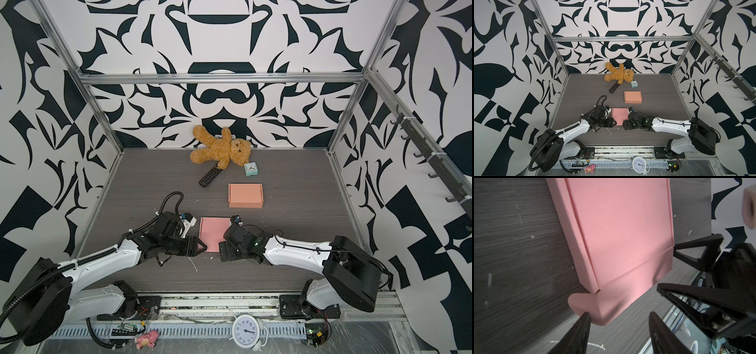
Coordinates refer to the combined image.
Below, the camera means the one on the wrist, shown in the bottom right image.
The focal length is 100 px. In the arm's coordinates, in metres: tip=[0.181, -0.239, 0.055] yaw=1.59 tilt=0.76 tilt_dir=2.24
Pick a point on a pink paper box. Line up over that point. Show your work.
Pink paper box: at (618, 230)
Where the gripper would land: (613, 315)
Gap right in the picture ≈ 0.005 m
Gap up in the picture ≈ 0.079 m
Picture right, in the arm's axes = (cos(yaw), sin(yaw)) = (cos(1.59), sin(1.59)) = (-0.019, 1.000)
Picture up, in the arm's axes = (-sin(yaw), cos(yaw)) = (-1.000, -0.019)
Move = gap right × picture right + gap up × picture up = 0.005 × (-0.019, 1.000) + 0.079 × (-1.000, -0.019) = (-0.079, 0.003) m
New position = tip + move = (0.181, -0.239) + (-0.079, 0.003) = (0.102, -0.236) m
Distance to move = √((-0.079)² + 0.003²) = 0.079 m
Lined up before the move (within 0.02 m)? 0.079 ≥ 0.02, so no
